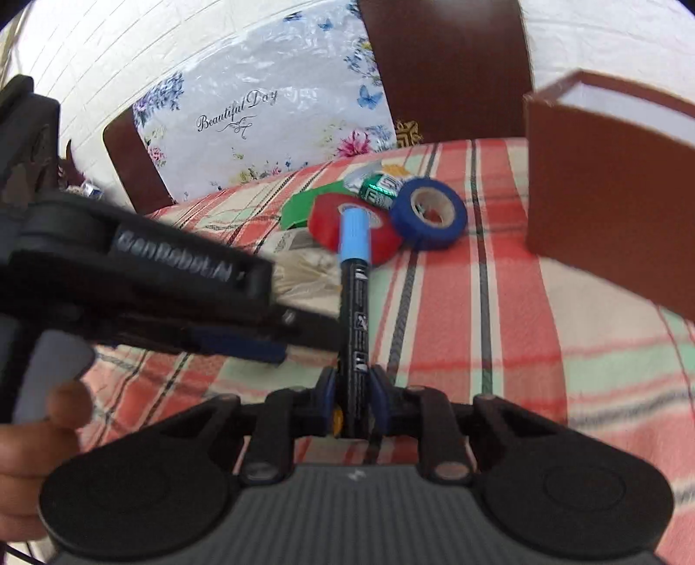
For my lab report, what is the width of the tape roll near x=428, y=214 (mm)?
approximately 51 mm
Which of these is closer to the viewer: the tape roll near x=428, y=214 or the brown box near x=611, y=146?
the brown box
